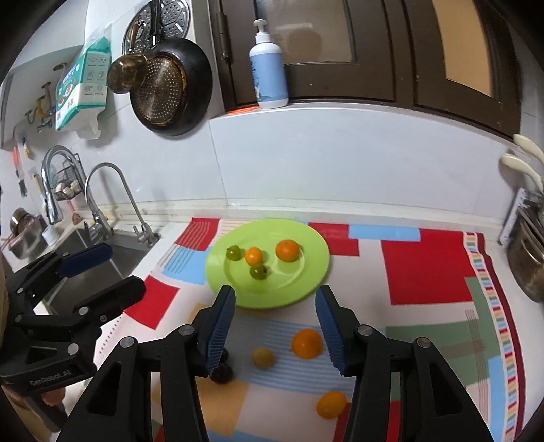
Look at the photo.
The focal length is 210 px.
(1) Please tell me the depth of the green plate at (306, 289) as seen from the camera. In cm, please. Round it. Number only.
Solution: 30
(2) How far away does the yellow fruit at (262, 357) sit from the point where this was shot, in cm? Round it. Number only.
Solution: 22
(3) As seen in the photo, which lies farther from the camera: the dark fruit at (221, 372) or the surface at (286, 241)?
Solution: surface at (286, 241)
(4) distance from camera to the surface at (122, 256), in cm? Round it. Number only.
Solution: 48
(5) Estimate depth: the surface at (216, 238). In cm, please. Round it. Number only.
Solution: 46
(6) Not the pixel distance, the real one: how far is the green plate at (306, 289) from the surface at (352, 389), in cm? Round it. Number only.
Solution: 16
